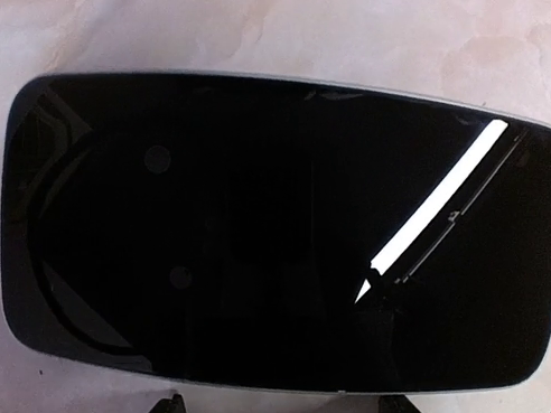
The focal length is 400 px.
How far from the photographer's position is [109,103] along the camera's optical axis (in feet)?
0.277

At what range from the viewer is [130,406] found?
0.094 metres

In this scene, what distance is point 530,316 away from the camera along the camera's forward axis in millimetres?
88

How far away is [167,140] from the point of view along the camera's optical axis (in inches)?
3.33

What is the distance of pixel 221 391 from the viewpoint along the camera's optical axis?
9.3 cm

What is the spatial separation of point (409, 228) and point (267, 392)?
0.053 meters

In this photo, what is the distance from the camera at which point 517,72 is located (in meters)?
0.089

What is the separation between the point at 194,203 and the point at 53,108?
4.4cm

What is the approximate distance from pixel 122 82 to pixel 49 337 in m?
0.068

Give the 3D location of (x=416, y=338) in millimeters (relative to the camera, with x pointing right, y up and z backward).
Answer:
(34, -31, -87)

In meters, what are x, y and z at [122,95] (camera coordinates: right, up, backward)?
(-0.035, 0.026, -0.084)

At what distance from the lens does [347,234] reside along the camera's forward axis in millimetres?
85

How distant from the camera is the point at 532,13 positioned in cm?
8.9

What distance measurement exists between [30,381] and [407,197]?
11.6 cm

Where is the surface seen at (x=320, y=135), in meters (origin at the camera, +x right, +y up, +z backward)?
(0.010, 0.015, -0.085)

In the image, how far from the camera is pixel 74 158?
0.279 ft

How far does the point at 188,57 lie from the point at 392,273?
7.0cm

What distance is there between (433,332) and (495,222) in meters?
0.031
